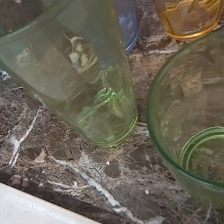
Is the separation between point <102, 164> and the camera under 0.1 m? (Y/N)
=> N
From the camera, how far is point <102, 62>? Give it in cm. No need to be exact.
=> 15
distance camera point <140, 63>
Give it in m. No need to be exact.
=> 0.27
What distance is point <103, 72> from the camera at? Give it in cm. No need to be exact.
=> 16
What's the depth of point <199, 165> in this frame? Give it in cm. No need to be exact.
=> 19
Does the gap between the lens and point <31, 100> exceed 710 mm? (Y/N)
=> N
